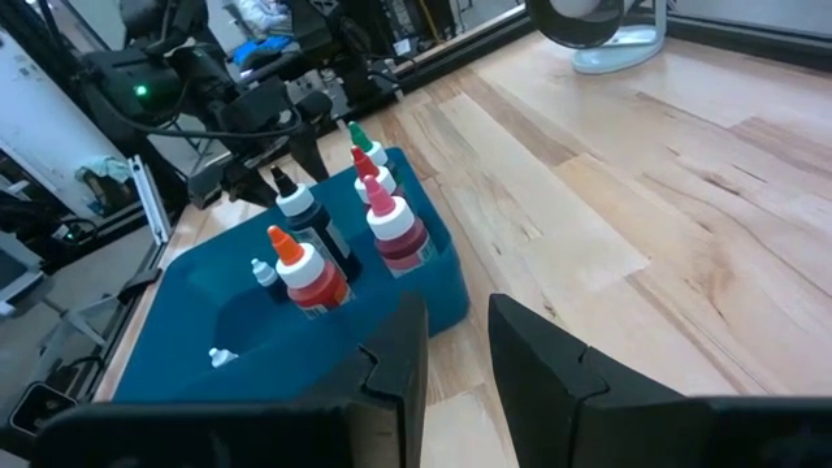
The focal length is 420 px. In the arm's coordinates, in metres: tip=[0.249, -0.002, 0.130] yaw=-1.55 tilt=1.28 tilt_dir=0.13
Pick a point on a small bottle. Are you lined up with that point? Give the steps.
Small bottle: pixel (406, 247)
Spot straight below the gripper: below the image
Offset right in the image ≈ -0.045 m
Offset up in the image ≈ 0.124 m
Image right, in the arm's axes = (cos(yaw), sin(yaw)) = (cos(-1.55), sin(-1.55)) = (0.021, -1.000)
Image up, in the arm's axes = (-sin(yaw), cos(yaw)) = (1.000, 0.021)
Move = offset right × image right + offset up × image up = -0.045 × (0.021, -1.000) + 0.124 × (1.000, 0.021) = (0.123, 0.048) m
New position = tip + move = (0.249, -0.002) + (0.123, 0.048) = (0.372, 0.046) m
Length of the move = √(0.123² + 0.048²) = 0.132 m
Lined up (within 0.02 m)? 0.132 ≥ 0.02, so no
